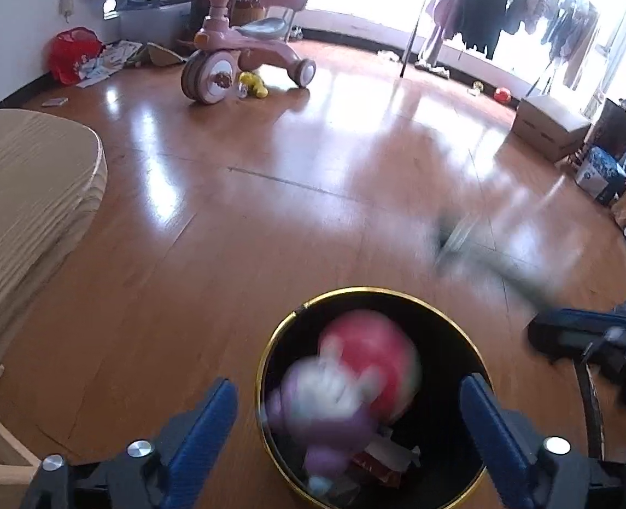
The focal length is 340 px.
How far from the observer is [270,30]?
1.204 m

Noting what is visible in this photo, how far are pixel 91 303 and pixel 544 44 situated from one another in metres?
2.838

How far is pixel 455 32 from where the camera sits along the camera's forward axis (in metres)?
1.707

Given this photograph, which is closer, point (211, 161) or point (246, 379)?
point (246, 379)

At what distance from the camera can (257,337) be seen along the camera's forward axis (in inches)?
22.90

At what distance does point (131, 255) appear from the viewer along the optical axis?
657 millimetres

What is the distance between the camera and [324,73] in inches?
68.49

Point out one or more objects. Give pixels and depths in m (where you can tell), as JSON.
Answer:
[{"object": "pink tricycle", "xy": [239, 57]}, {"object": "cardboard box", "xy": [546, 126], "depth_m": 1.582}, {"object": "bag blurred", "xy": [480, 242]}, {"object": "red bag", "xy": [71, 51]}]

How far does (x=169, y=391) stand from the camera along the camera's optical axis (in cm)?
48.3

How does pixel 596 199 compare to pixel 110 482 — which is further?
pixel 596 199

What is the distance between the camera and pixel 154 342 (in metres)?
0.536

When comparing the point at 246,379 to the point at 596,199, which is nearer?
the point at 246,379

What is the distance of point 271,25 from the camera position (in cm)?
123.8

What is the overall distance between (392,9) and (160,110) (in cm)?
218.8

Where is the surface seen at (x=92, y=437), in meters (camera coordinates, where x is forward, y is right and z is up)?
(0.395, -0.368, -0.277)

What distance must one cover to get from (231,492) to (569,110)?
256.2cm

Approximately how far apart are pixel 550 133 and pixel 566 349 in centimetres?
212.1

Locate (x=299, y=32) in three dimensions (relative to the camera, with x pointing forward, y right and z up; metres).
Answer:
(2.355, -0.159, 1.855)
